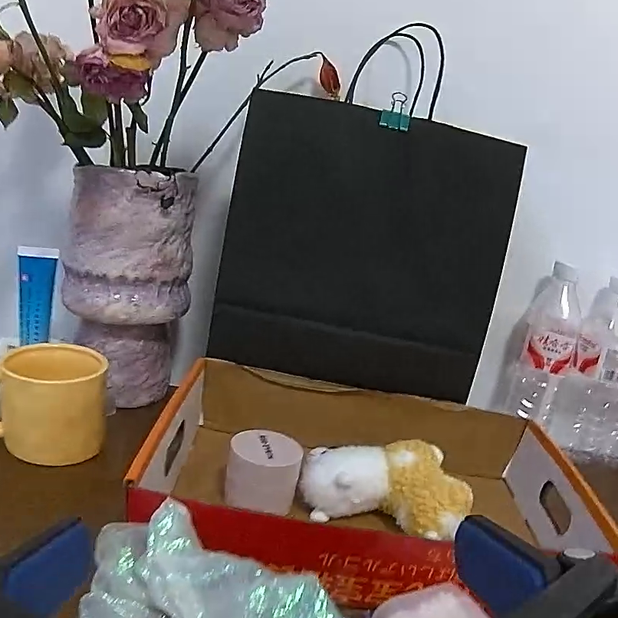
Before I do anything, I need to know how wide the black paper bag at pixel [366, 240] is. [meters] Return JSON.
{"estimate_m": 0.248}

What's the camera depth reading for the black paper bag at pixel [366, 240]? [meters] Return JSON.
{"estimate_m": 0.487}

